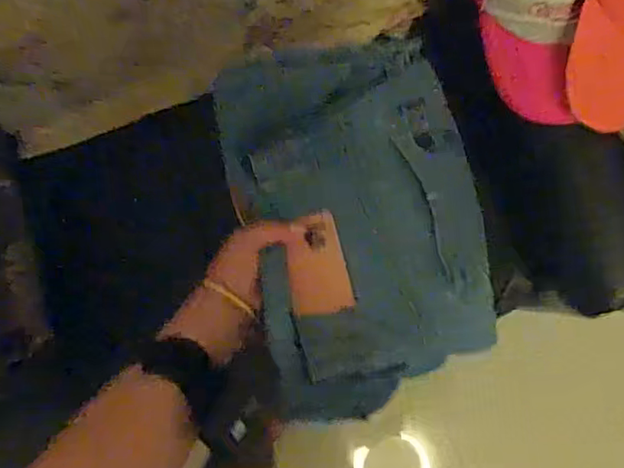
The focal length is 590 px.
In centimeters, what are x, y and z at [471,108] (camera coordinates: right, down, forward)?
(22.5, -17.7, 81.7)

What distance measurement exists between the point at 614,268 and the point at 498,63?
35.1 centimetres

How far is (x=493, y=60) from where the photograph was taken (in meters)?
0.624

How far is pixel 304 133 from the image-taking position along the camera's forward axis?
49.5cm

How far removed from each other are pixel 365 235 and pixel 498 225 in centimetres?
41.9

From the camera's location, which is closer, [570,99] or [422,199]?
[422,199]

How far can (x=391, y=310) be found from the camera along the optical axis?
50.2 cm

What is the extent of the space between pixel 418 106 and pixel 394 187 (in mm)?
73

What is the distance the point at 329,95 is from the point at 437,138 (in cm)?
10.0

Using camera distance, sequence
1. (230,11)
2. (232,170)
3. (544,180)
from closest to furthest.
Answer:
(232,170) → (230,11) → (544,180)

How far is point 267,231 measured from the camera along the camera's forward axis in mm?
492

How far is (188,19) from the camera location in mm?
696

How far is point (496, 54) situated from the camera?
2.022 feet

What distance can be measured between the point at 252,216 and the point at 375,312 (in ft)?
0.431

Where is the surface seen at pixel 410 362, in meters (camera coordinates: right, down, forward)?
(0.085, 0.111, 0.505)

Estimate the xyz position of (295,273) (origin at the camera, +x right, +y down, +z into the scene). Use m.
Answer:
(-0.014, 0.033, 0.494)

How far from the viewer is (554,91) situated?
1.978ft

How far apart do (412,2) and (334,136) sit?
1.179 feet

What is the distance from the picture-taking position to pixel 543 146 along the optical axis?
0.803 meters

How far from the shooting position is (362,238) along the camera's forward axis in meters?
0.501

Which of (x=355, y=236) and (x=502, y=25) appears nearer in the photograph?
(x=355, y=236)

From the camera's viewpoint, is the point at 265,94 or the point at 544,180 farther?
the point at 544,180

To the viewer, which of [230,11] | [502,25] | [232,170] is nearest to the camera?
[232,170]
